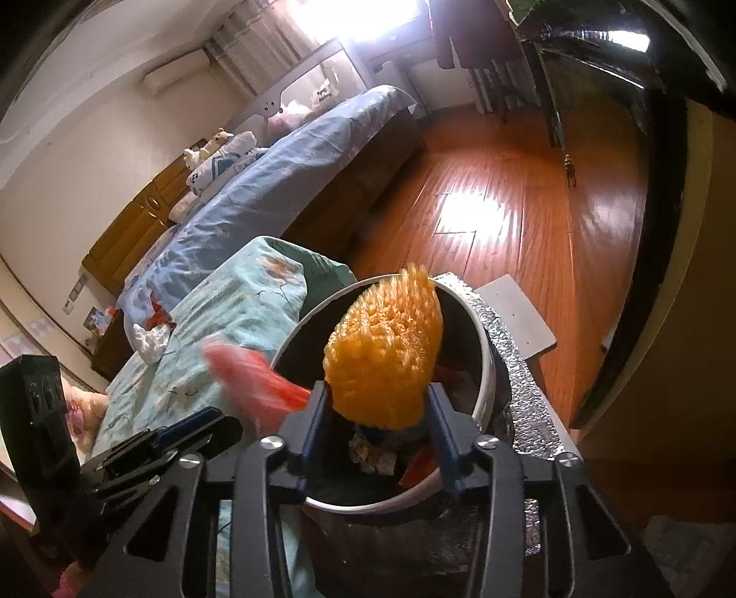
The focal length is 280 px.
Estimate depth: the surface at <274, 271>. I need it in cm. 37.0
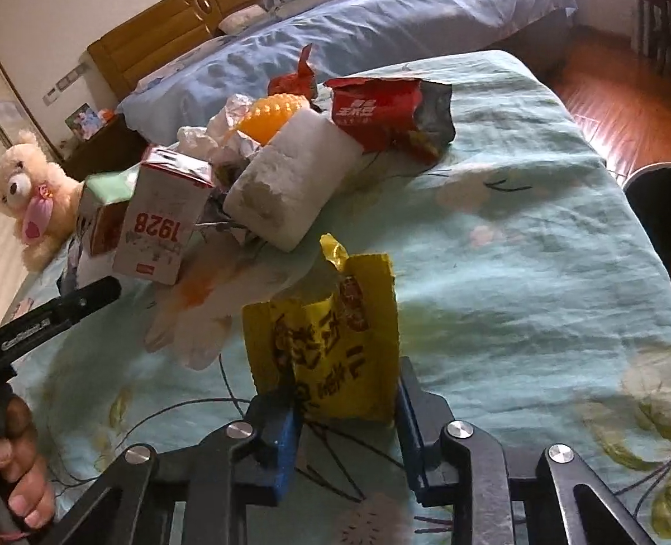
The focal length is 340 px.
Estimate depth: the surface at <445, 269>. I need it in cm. 14.9
